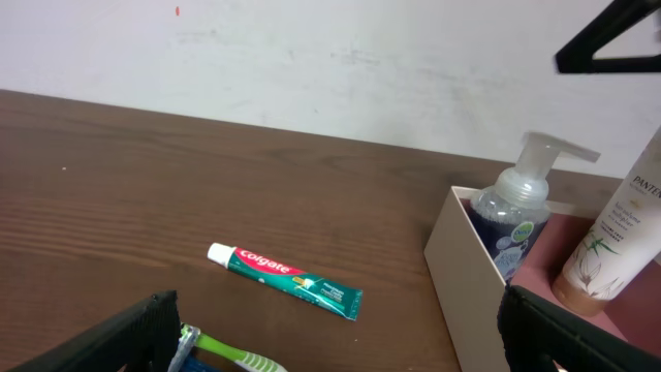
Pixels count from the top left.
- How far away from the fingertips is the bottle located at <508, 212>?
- 24.4 centimetres
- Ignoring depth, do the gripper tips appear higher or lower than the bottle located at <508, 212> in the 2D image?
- lower
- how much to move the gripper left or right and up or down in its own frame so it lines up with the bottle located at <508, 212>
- right 15.1 centimetres; down 7.4 centimetres
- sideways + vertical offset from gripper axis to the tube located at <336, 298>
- right 0.3 centimetres; down 14.7 centimetres
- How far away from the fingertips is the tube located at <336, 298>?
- 21.1 centimetres
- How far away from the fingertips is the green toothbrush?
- 18.3 centimetres
